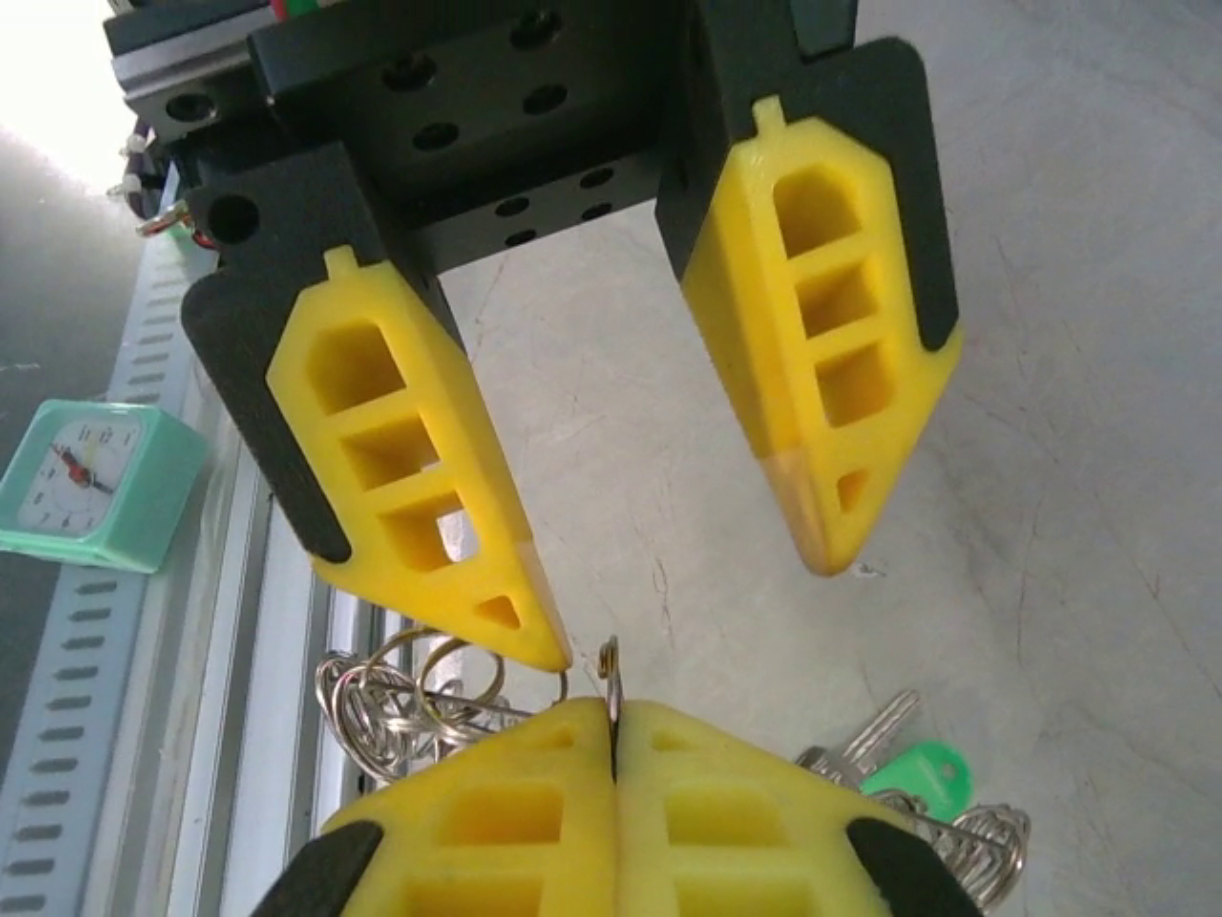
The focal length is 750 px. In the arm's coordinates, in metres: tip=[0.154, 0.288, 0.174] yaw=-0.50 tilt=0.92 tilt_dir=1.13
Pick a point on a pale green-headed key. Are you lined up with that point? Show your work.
Pale green-headed key: pixel (917, 776)
Where the gripper would land if lowered straight down: (657, 797)
Error right in the image ~ 0.078 m
Error up in the image ~ 0.004 m
Image right, in the arm's axes = (cos(yaw), sin(yaw)) = (cos(-0.50), sin(-0.50)) = (0.878, -0.479)
Image up, in the arm's axes = (-sin(yaw), cos(yaw)) = (0.479, 0.878)
Move = error right * image right + error up * image up = 0.078 * (0.878, -0.479) + 0.004 * (0.479, 0.878) = (0.070, -0.034) m
Goal = tip + move = (0.154, 0.288) + (0.070, -0.034) = (0.224, 0.254) m
Length of the move = sqrt(0.070**2 + (-0.034)**2) = 0.078 m
Lined up (within 0.02 m)? 0.078 >= 0.02, so no
